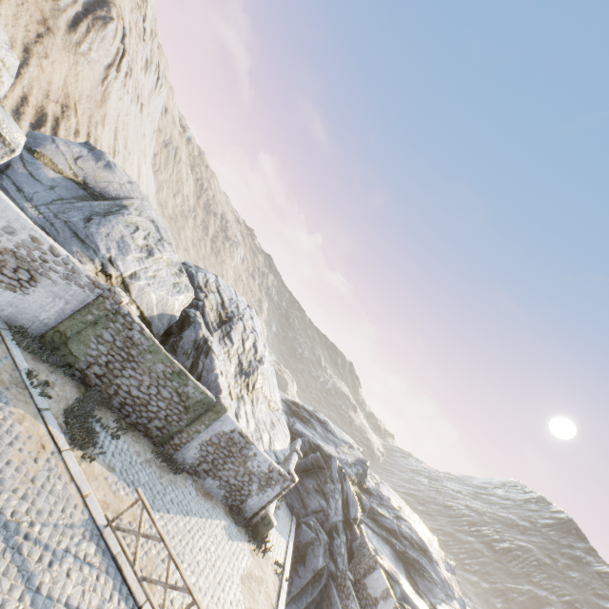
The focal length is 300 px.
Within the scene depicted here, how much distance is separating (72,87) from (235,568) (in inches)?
1434

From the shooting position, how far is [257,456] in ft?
48.5

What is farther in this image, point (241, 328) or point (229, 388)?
point (241, 328)

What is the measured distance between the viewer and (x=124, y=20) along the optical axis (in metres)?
33.3

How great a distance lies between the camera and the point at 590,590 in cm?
7944

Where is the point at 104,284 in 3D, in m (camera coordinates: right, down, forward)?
(-7.39, -0.72, 11.23)

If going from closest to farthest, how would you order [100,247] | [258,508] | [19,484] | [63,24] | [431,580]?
[19,484] < [100,247] < [258,508] < [63,24] < [431,580]

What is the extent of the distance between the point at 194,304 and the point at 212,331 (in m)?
2.11

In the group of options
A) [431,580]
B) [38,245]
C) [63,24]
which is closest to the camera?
[38,245]

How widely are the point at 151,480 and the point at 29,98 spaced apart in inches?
1078

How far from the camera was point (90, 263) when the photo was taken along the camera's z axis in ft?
37.8

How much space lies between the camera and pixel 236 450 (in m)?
14.4

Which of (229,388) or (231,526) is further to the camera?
(229,388)

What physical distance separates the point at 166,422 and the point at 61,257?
294 inches

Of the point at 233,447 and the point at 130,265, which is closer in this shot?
the point at 130,265

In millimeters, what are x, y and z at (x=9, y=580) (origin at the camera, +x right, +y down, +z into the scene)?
(-5666, 5301, 5840)

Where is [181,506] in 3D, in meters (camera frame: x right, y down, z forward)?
(-4.77, 7.83, 11.80)

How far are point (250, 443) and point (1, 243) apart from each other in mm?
12062

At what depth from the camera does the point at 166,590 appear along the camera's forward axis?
786cm

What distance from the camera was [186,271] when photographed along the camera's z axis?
66.1 ft

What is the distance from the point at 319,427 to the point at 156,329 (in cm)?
2384

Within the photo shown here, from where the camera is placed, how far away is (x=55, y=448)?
28.5 feet

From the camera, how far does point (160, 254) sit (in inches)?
610
